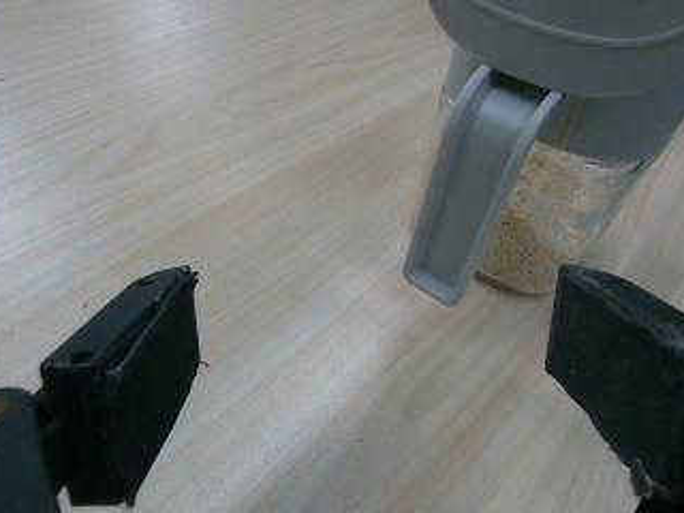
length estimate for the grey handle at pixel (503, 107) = 69 mm
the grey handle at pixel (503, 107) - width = 22 mm
